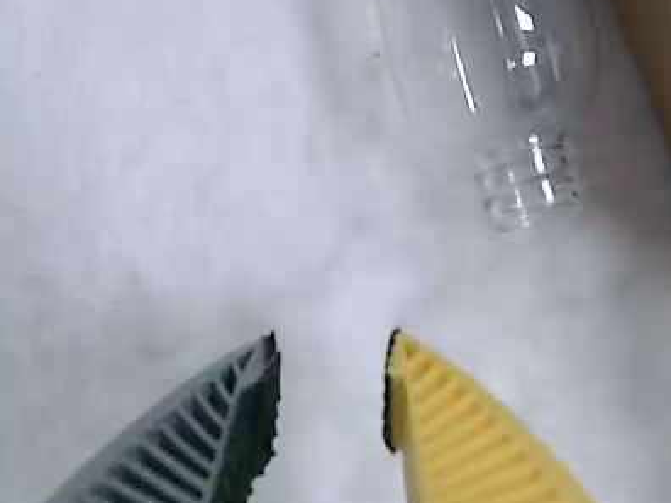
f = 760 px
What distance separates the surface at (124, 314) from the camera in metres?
The depth is 0.196 meters.
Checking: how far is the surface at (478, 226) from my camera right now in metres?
It's 0.183 meters away.
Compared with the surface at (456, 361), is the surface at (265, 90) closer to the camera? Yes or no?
No.
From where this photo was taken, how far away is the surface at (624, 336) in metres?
Depth: 0.170 meters.
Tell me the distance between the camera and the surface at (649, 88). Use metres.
Roughly 0.176 meters.
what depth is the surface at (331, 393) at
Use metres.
0.180 meters.
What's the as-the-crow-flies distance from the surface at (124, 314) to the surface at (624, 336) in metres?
~0.121 meters
